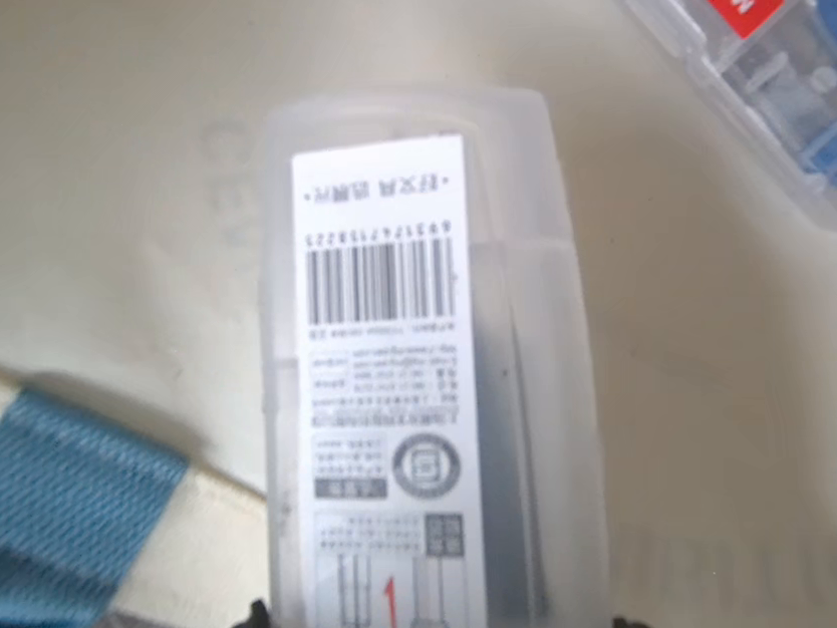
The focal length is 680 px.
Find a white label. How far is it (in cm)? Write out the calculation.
Position in the image: (386, 363)
Edge pixels: (299, 503), (480, 495)
Span in the image = sqrt((480 - 299)**2 + (503 - 495)**2) = 181 px
Physical span ~ 2.3 cm
Depth = focal length * physical span / span in the image = 680 * 2.3 / 181 = 8.6 cm
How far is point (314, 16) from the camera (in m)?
0.145
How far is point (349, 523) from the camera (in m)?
0.085
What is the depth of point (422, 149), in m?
0.088
